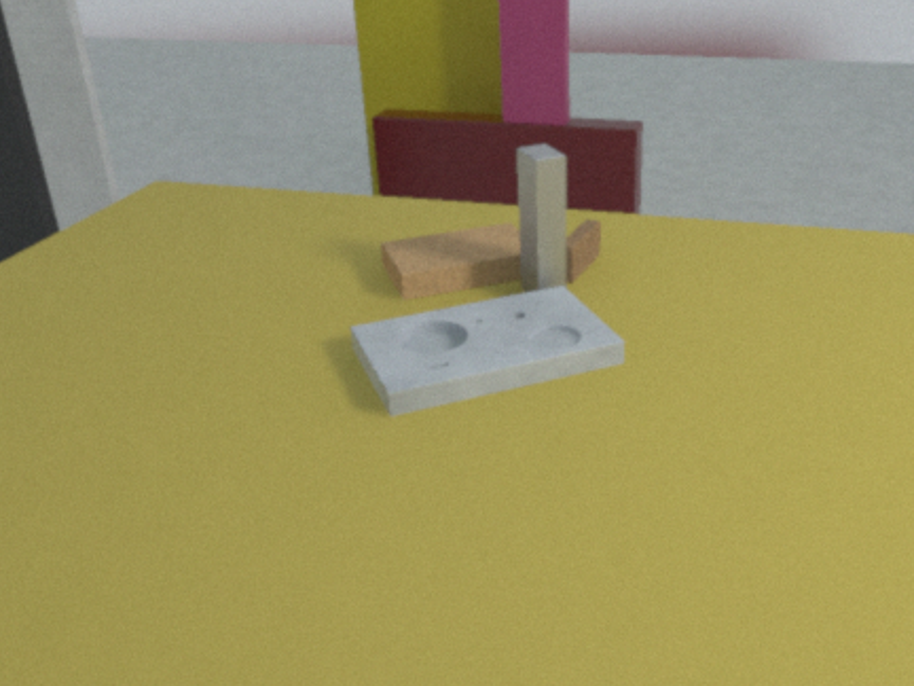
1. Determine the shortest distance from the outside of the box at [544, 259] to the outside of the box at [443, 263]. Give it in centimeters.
1.5
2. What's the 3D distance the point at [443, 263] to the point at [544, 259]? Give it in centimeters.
9.2
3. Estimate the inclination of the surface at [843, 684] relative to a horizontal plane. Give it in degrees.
0
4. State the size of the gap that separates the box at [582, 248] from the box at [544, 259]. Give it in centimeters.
0.8
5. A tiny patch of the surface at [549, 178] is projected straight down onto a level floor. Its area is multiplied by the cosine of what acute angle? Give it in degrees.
90
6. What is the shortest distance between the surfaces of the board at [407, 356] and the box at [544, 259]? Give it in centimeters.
0.9
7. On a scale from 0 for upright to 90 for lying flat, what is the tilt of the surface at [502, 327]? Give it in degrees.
89
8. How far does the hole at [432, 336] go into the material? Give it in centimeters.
1.1
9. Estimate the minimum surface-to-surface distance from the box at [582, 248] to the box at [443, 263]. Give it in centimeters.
1.7
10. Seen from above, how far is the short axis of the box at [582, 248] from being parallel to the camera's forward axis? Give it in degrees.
62
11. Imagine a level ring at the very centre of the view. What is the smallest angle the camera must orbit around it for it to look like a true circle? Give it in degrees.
63
